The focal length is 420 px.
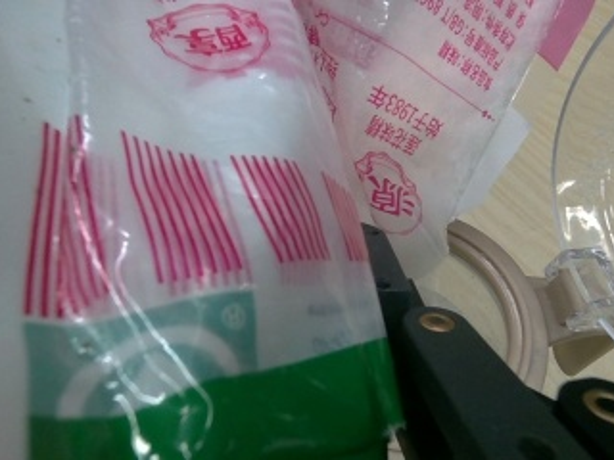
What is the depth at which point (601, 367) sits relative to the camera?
0.625 feet

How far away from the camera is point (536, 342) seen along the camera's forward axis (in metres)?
0.11

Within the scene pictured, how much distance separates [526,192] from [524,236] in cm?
3.1

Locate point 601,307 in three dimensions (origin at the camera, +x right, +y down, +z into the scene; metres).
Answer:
(0.074, 0.020, 0.104)

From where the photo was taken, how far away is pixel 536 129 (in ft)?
0.88

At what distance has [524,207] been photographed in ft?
0.78

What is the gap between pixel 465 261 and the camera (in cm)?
12.6

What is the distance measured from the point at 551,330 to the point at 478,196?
13.8 cm

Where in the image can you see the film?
[188, 238]

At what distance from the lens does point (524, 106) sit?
0.913 feet

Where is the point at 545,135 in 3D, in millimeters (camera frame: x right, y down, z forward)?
(152, -61, 264)

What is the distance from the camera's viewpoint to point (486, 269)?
12.9cm

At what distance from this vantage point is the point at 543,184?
0.804 feet
